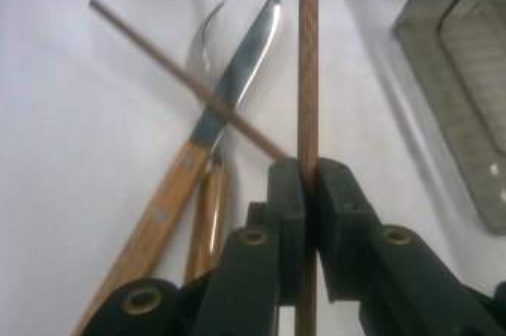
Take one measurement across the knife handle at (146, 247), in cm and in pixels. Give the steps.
Physical span ≈ 1.4 cm
Opposite edges: (130, 238), (158, 255)
Apparent span = √((158 - 130)² + (255 - 238)²) = 33 px
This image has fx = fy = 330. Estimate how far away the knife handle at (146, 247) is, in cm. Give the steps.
Distance from the camera = focal length · physical span / apparent span = 330 · 1.4 / 33 = 14.0 cm
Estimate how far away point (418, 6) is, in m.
0.193
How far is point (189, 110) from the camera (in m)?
0.176
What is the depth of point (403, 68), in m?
0.212
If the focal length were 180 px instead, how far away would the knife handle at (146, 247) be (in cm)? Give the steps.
Distance from the camera = focal length · physical span / apparent span = 180 · 1.4 / 33 = 7.6 cm
